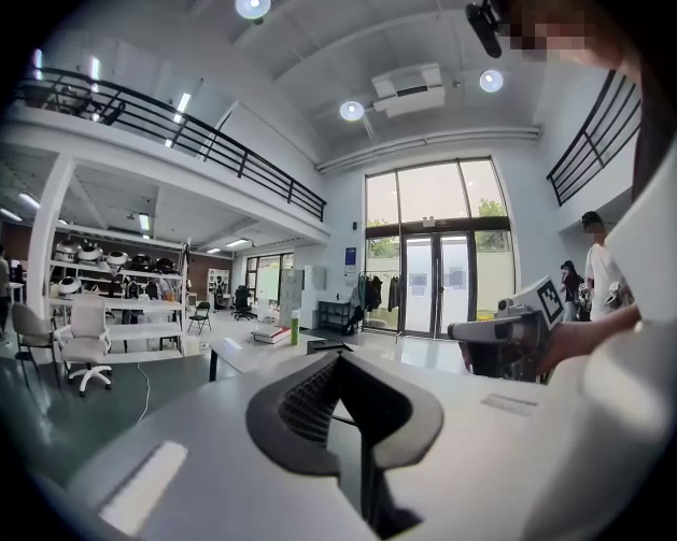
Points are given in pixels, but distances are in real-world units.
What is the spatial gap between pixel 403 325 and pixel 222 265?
6.78 meters

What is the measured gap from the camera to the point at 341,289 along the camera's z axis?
13.477ft

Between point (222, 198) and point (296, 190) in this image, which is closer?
point (222, 198)

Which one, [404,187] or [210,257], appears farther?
[210,257]

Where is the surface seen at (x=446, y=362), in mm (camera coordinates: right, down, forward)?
(1703, 1460, 2082)

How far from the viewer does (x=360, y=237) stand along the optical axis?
4028 millimetres

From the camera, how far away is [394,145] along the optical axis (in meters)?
3.44

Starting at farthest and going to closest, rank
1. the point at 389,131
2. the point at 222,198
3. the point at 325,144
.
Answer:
the point at 325,144
the point at 389,131
the point at 222,198

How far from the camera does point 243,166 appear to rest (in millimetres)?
2442

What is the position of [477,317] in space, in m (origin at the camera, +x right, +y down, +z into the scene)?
(2.939, 0.997, 2.751)

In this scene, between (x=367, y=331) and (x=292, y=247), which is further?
(x=292, y=247)

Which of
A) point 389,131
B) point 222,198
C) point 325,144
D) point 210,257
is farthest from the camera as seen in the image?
point 210,257

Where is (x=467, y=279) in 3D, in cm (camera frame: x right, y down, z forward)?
(280.1, 18.2, 298.4)

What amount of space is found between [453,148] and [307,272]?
4.95 metres

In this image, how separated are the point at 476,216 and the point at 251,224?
5.03 metres

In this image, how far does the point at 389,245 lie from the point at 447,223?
4.848 feet

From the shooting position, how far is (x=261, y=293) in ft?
18.67

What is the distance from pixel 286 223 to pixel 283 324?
279.8 centimetres

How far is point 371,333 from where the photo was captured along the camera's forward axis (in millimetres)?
3745

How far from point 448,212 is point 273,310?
5.86 m

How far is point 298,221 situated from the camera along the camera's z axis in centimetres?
353.7

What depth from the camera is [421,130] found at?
3095 mm

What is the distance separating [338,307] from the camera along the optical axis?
3939 mm
